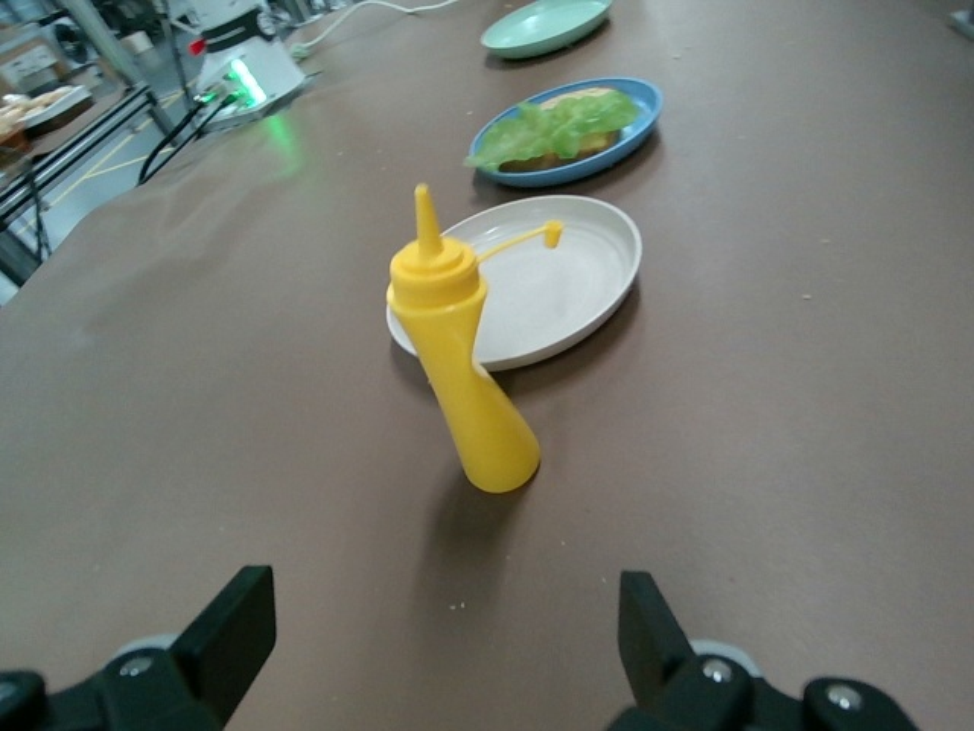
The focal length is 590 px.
<question>Measure the sideways offset of the yellow plastic squeeze bottle located at (437,290) from the jaws.</question>
<answer>left 0.011 m</answer>
<question>distance camera the yellow plastic squeeze bottle located at (437,290)</question>
<answer>0.251 m</answer>
<question>To aim the TCP right at the yellow plastic squeeze bottle located at (437,290), is that up or down in the image?</question>
<answer>up</answer>
